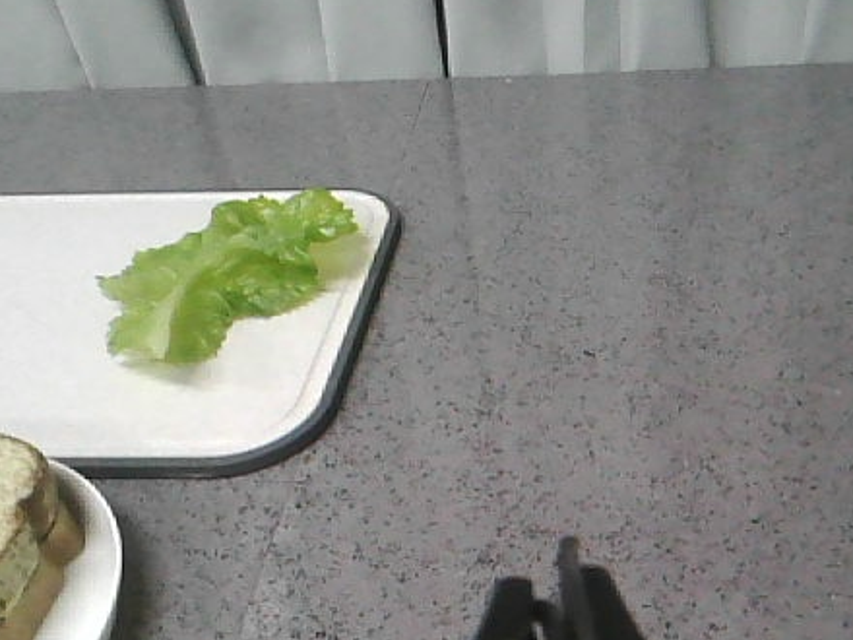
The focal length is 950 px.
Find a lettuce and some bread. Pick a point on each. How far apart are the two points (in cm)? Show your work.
Lettuce: pixel (256, 262), depth ≈ 48.4 cm
Bread: pixel (2, 536), depth ≈ 32.7 cm
Difference across the image ≈ 12.0 cm
Depth difference = 48.4 - 32.7 = 15.7 cm
Distance = √(difference across the image² + depth difference²) = √(12.0² + 15.7²) = 19.8 cm
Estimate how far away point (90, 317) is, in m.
0.490
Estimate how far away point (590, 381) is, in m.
0.433
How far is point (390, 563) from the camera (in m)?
0.357
